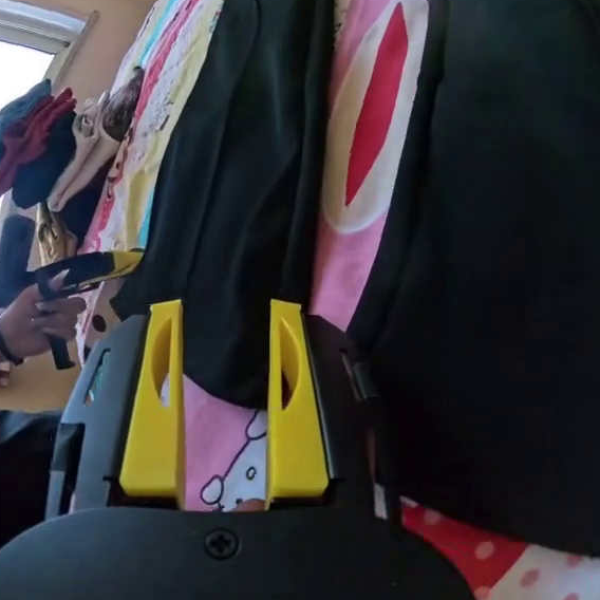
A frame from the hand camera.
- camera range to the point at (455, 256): 11 centimetres.
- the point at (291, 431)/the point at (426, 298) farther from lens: The point at (426, 298).
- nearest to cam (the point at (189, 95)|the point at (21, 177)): The point at (189, 95).
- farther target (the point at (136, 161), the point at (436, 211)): The point at (136, 161).
